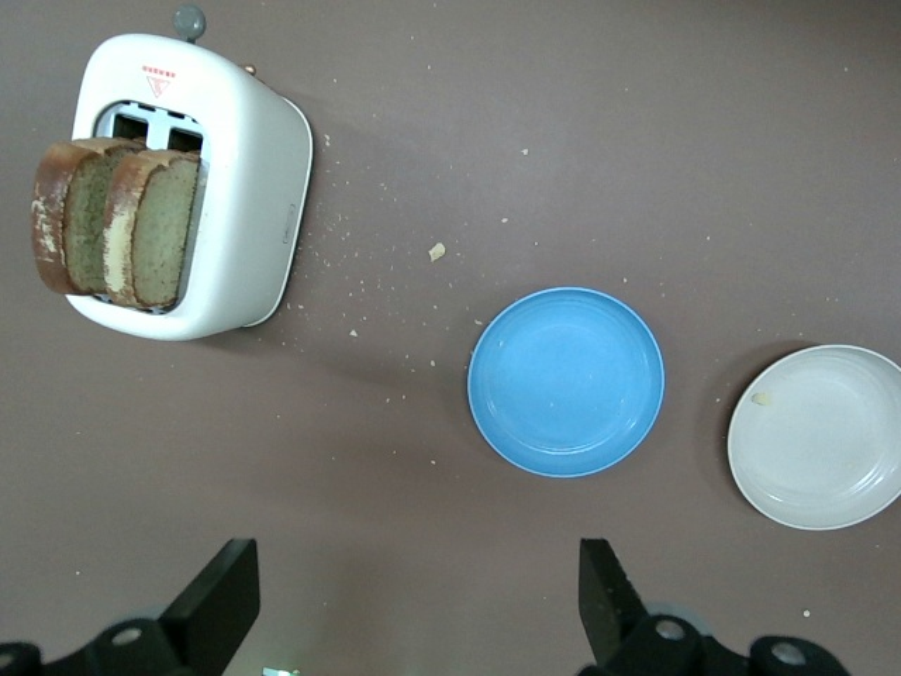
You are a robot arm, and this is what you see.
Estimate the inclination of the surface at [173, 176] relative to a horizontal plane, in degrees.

89°

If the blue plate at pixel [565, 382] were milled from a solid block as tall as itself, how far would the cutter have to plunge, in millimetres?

16mm

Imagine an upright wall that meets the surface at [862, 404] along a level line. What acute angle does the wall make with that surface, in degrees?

75°

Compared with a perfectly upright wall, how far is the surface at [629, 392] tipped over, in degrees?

77°

